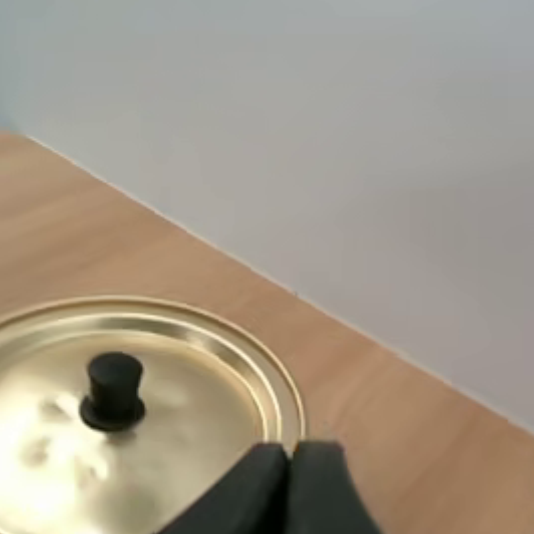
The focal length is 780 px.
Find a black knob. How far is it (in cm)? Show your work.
Pixel: (113, 408)
Edge pixels: (112, 354), (112, 430)
Span in the image = 430 − 354 = 76 px
Physical span ≈ 3.2 cm
Depth = focal length × physical span ÷ span in the image = 780 × 3.2 ÷ 76 = 32.8 cm
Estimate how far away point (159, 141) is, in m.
0.586
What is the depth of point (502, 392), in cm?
49.5
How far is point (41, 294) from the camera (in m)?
0.506
